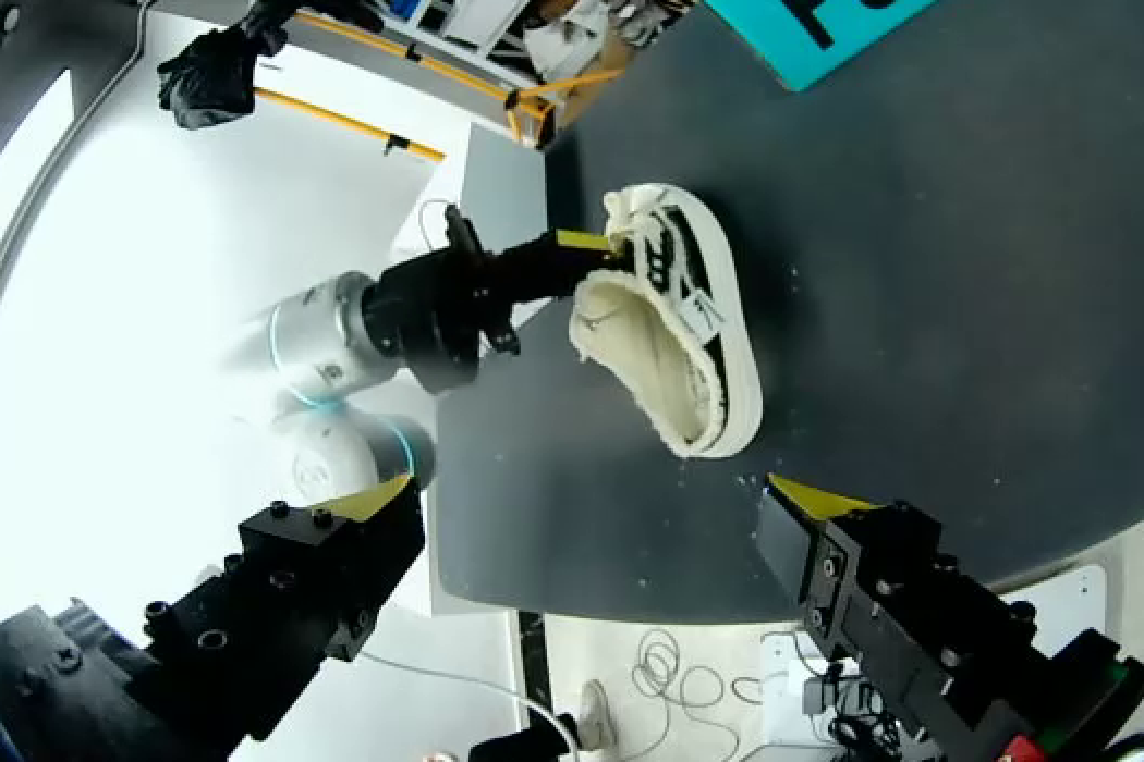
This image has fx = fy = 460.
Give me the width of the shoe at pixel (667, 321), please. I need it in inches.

about 5.3 inches

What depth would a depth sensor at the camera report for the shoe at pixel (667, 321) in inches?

about 12.3 inches

